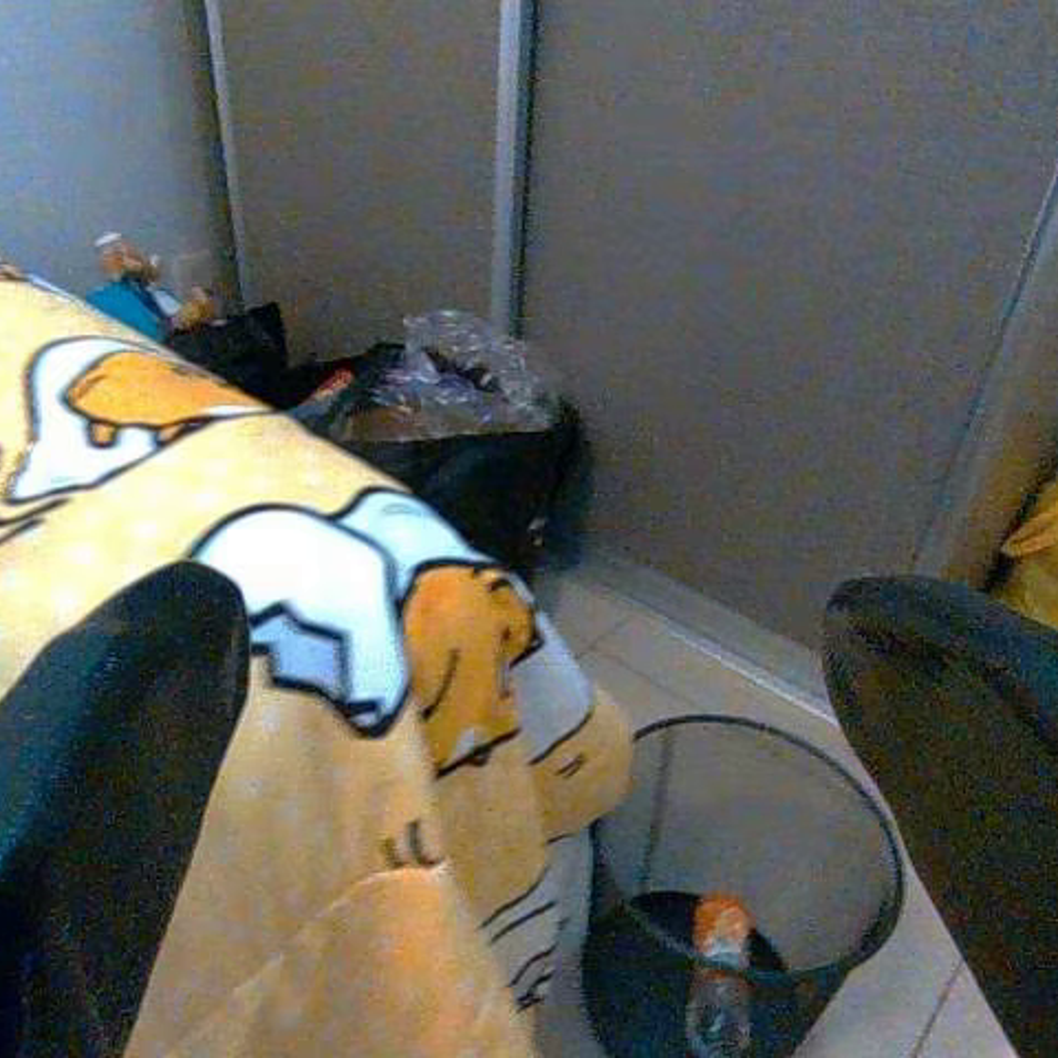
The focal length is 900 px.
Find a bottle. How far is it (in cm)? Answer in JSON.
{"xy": [721, 1001], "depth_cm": 71.2}
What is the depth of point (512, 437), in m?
1.153
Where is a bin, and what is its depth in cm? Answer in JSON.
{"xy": [741, 810], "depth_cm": 86.7}
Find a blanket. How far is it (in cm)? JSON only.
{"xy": [369, 909], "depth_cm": 43.4}
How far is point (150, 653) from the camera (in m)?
0.080
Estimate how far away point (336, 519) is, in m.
0.451
